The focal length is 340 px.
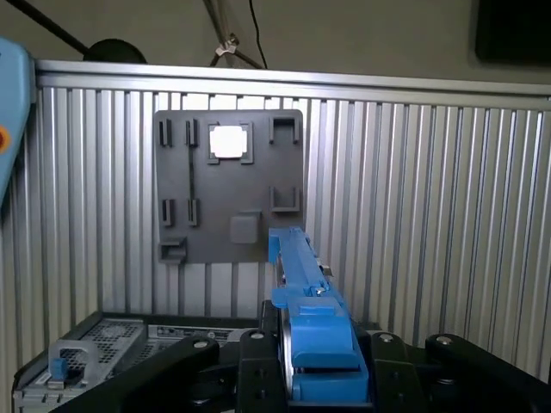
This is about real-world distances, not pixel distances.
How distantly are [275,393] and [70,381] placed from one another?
0.357m

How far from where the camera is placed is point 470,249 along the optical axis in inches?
19.92

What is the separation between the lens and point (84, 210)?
48.9 cm

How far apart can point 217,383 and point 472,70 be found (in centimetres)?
154.4

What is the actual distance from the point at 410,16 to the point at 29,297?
1.459 metres

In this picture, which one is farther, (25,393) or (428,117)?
(428,117)

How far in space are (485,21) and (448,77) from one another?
0.231m

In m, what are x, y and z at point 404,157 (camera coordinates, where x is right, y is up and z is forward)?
(0.189, 0.078, 0.497)

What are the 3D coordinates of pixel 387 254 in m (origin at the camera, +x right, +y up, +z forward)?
(0.166, -0.063, 0.501)

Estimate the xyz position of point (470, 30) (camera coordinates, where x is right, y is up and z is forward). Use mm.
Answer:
(749, 693, 1291)

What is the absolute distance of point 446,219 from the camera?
1.644 ft

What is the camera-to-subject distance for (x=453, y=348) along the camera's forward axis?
4.33 inches

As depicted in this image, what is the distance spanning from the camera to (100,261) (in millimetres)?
496

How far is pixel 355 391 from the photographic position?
0.324ft

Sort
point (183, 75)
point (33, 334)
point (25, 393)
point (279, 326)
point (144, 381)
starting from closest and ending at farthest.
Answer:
point (144, 381) → point (279, 326) → point (25, 393) → point (183, 75) → point (33, 334)

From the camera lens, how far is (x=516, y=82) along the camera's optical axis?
1310mm

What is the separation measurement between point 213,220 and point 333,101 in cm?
24.1

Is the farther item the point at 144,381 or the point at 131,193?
the point at 131,193

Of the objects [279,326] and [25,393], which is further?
[25,393]

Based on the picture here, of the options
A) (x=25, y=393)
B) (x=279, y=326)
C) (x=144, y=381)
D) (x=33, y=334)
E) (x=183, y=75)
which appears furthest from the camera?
(x=33, y=334)

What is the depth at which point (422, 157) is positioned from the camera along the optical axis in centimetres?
49.4

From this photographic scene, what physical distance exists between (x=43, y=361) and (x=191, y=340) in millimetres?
351

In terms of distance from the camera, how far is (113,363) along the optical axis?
0.379 meters
